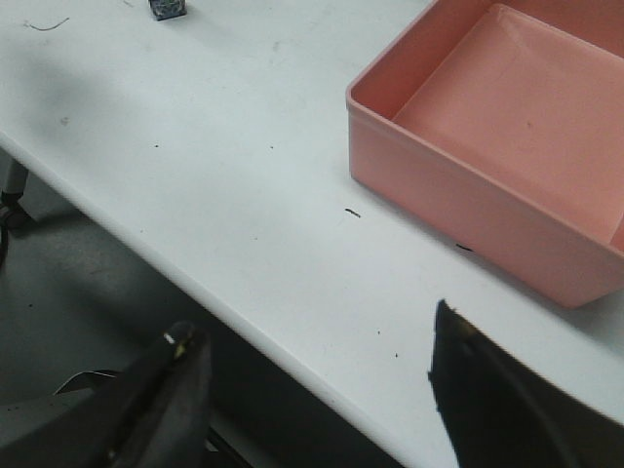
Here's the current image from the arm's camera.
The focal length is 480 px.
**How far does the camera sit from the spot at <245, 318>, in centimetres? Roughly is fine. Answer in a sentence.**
Measured from the camera, the spot at <245, 318> is 37 centimetres away.

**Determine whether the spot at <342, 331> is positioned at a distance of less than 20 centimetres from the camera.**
no

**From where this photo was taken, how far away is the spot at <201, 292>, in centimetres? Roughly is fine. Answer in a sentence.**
The camera is separated from the spot at <201, 292> by 38 centimetres.

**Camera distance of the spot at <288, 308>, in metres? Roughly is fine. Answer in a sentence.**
From where the picture was taken, the spot at <288, 308> is about 0.38 metres away.

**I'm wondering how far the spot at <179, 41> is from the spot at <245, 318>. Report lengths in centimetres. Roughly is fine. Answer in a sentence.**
The 3D distance between the spot at <245, 318> and the spot at <179, 41> comes to 32 centimetres.

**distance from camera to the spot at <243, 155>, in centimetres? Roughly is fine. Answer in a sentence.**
The spot at <243, 155> lies at roughly 45 centimetres from the camera.

